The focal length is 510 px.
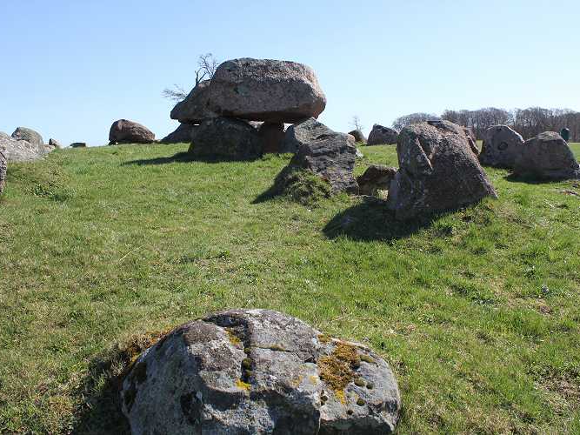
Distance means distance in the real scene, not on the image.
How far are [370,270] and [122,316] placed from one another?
15.8 feet

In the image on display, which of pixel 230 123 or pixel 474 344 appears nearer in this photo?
pixel 474 344

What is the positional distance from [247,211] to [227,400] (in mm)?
10006

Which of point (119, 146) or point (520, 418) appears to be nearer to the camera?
point (520, 418)

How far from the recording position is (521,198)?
14522 millimetres

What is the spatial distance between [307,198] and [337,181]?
140 cm

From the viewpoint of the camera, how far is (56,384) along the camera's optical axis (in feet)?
20.5

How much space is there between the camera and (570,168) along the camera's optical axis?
18552 millimetres

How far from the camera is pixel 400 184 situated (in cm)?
1277

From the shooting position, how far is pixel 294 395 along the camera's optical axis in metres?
4.66

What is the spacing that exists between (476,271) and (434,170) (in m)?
3.31

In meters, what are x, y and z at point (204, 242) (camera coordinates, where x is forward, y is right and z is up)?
(11.56, -1.94, -0.56)

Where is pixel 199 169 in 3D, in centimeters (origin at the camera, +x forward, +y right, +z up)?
(1937, -344, 184)

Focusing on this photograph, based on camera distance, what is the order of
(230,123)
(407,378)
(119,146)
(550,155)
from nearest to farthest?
(407,378) < (550,155) < (230,123) < (119,146)

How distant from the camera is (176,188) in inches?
653

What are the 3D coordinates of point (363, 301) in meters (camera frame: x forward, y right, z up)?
(8.68, 1.25, -1.43)

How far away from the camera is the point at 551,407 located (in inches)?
237

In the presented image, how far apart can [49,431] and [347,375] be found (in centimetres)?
332

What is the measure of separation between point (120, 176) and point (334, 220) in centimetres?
891

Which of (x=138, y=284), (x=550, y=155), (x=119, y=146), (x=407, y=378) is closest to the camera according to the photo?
(x=407, y=378)

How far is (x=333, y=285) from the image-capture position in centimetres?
931

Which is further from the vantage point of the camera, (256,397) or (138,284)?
(138,284)

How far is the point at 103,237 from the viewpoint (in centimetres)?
1119
